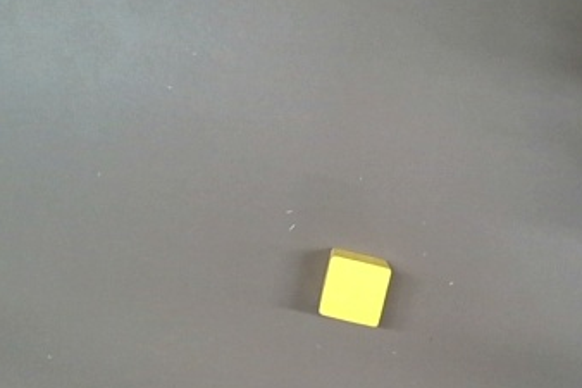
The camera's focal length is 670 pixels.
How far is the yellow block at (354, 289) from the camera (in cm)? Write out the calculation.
Actual size ~ 5.6 cm
Edge pixels: (348, 321), (363, 254)
Size in pixels = sqrt((363 - 348)**2 + (321 - 254)**2) = 69 px
Depth = focal length * actual size / size in pixels = 670 * 5.6 / 69 = 54.4 cm
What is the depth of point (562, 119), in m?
0.563
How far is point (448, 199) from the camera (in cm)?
57.4
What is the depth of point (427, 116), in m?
0.562
